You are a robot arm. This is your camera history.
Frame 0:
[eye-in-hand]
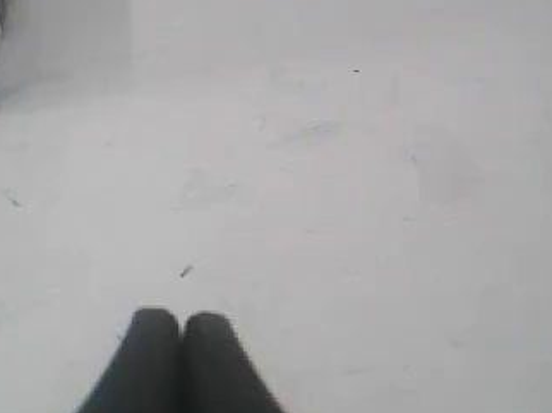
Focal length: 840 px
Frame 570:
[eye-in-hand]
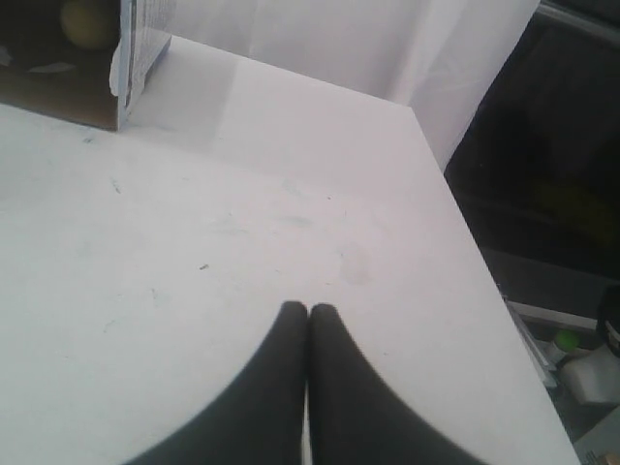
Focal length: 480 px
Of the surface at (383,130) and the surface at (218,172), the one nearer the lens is the surface at (218,172).
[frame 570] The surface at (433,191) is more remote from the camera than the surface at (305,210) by 10.7 cm.
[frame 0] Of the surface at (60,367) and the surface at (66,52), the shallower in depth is the surface at (60,367).
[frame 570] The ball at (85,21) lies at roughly 47.3 cm from the camera.
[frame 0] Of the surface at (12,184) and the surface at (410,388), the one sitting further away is the surface at (12,184).
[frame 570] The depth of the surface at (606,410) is 141.4 cm.
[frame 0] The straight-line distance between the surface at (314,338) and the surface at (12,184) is 17.7 cm.
